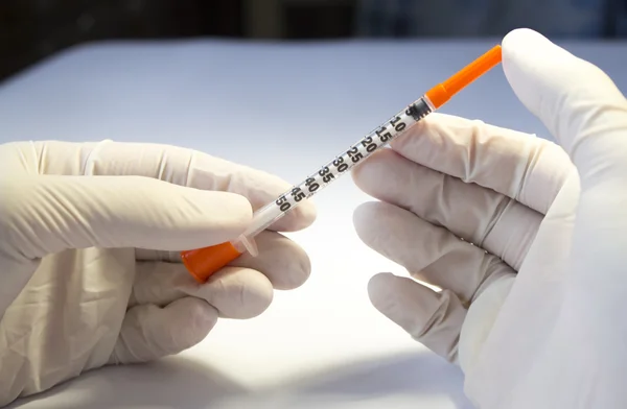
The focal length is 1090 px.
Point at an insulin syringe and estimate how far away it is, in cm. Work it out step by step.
Location: (334, 170)
Endpoints: (190, 270), (497, 51)
Size in pixels = sqrt((497 - 190)^2 + (270 - 51)^2) = 377 px
True size: about 11.8 cm
Distance = focal length * true size / size in pixels = 1090 * 11.8 / 377 = 34.1 cm
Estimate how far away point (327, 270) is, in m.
0.406
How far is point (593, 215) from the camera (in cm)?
28.4
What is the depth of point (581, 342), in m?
0.283
